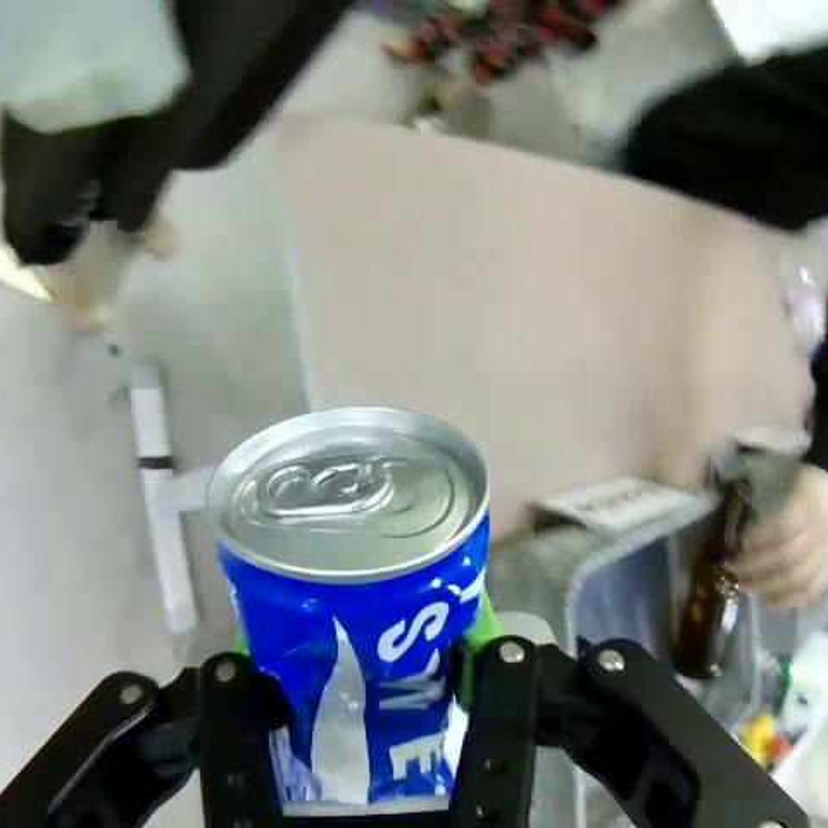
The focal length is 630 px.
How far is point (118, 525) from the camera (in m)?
1.103
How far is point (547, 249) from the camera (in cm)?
49.1
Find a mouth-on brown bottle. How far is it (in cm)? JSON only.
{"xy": [708, 621], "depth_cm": 45.3}
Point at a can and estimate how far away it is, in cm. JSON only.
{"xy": [347, 513], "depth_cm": 10.9}
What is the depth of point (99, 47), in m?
0.299
